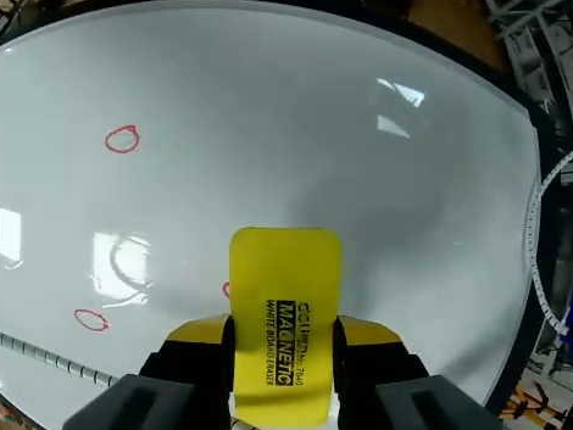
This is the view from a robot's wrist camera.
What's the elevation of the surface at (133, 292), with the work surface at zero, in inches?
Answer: 0.0 inches
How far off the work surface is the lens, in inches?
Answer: 7.3 inches
